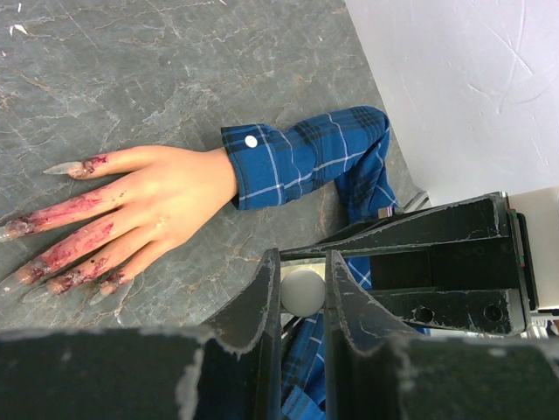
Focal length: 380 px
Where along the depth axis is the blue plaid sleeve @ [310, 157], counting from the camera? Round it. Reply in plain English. I'd estimate 44 centimetres.
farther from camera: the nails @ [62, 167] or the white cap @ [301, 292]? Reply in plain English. The farther one is the nails.
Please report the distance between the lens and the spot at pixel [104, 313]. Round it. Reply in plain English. The spot at pixel [104, 313] sits about 29 centimetres away.
